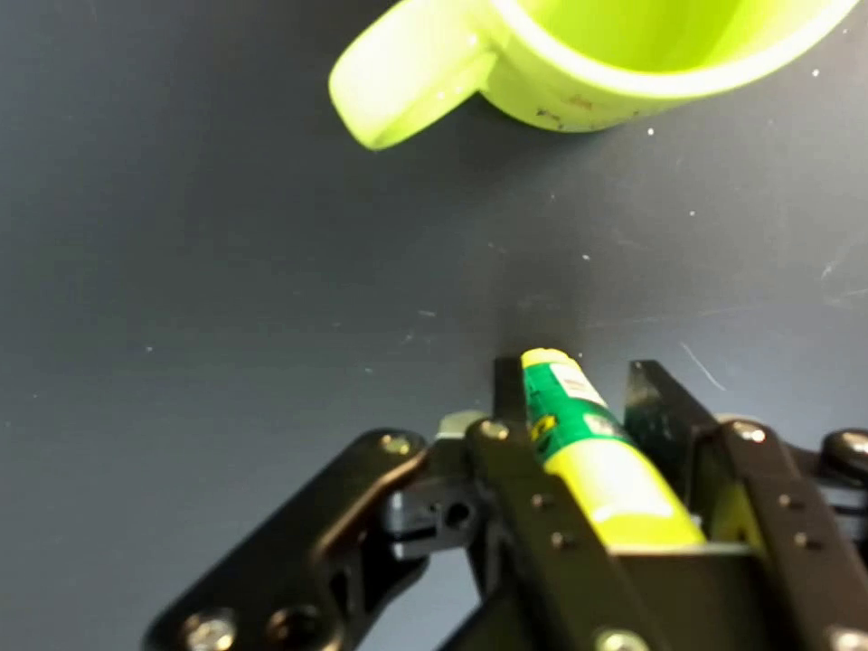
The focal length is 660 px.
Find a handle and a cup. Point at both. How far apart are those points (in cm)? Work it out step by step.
Handle: at (417, 61), depth ≈ 14.2 cm
Cup: at (581, 64), depth ≈ 12.4 cm
Offset across the image ≈ 3.3 cm
Depth offset = 14.2 − 12.4 = 1.8 cm
Total distance = √(offset across the image² + depth offset²) = √(3.3² + 1.8²) = 3.8 cm
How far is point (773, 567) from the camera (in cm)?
8.5
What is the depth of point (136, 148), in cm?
22.0
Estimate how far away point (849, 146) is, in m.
0.225
